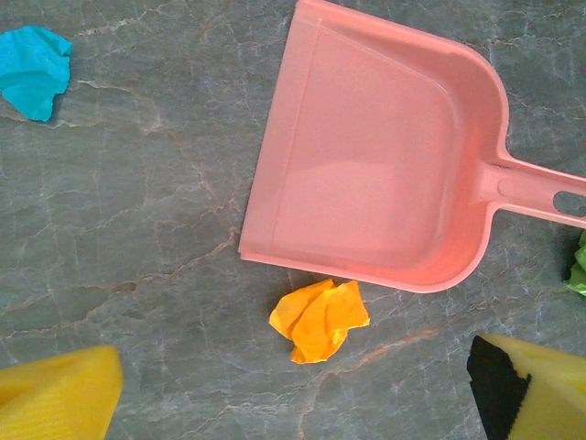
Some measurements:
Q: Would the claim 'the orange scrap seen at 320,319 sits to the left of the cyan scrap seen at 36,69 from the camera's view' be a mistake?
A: yes
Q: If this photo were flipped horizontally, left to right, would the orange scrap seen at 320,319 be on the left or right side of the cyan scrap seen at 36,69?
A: left
